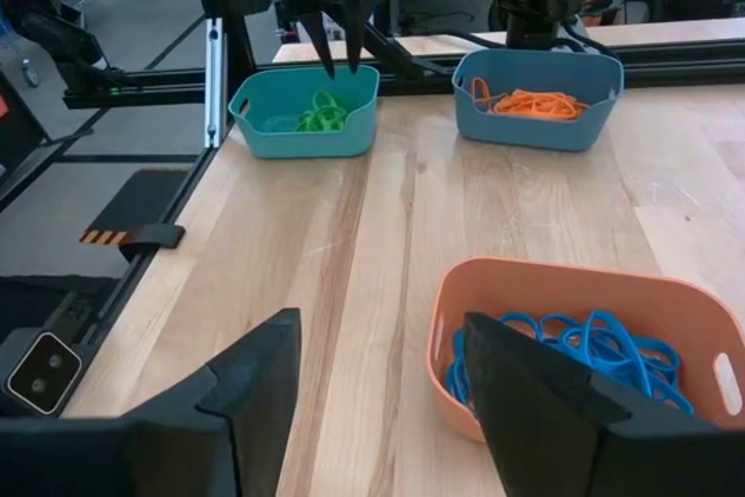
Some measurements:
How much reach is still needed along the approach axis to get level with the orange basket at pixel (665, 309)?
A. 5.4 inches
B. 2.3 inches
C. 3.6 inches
A
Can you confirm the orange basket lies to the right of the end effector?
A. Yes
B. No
A
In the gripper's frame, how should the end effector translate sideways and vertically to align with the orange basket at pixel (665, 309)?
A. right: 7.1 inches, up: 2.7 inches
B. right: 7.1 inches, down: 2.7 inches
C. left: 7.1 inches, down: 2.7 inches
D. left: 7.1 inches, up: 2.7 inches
B
